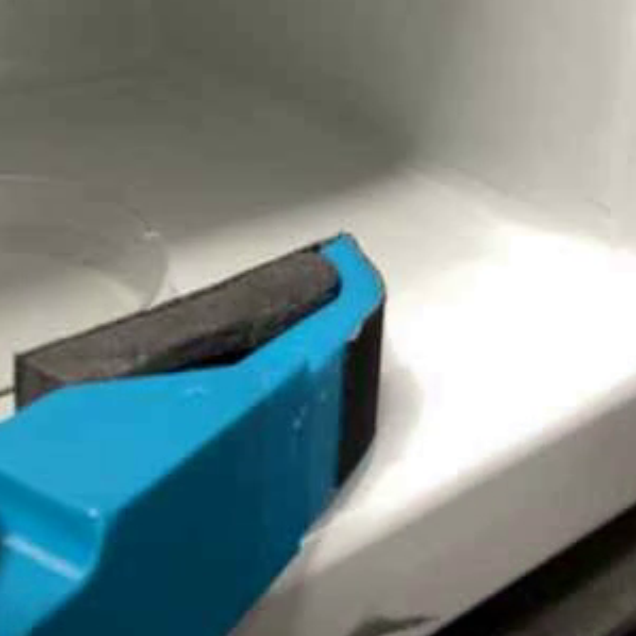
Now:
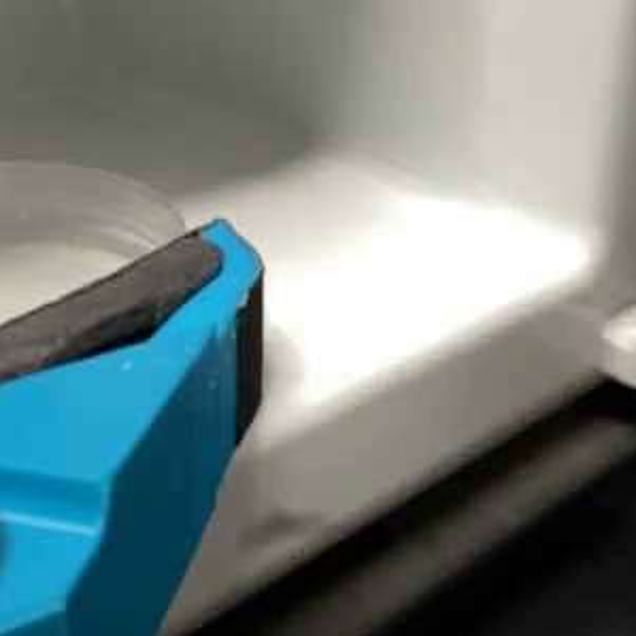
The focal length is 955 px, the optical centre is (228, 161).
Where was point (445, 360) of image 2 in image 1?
[572, 432]
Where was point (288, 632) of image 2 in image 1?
out of view
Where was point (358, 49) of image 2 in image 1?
[463, 59]
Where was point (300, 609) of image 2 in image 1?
out of view
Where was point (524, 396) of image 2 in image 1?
out of view
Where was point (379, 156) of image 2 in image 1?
[482, 178]
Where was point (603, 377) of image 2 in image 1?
out of view
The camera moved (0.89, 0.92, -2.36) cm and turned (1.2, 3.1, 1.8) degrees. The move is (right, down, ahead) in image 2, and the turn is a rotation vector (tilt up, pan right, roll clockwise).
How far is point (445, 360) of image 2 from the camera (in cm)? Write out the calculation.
In image 1: (572, 432)
Lens distortion: small
With the camera's turn undone = (572, 432) rotated by (-1.2, -3.1, -1.8) degrees = (525, 439)
Shift in x = 525 - 445 = 80 px
Pixels from centre = 525 - 228 = 297 px
Depth = (focal length * move right - pixels from centre * move ahead) / shift = (955 * 0.89 - 297 * (-2.36)) / 80 = (849.95 - (-700.92)) / 80 = 1550.87 / 80 = 19.4 cm
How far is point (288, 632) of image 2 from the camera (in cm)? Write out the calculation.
In image 1: out of view, so can't triangulate
Depth by eye ~ 18.6 cm
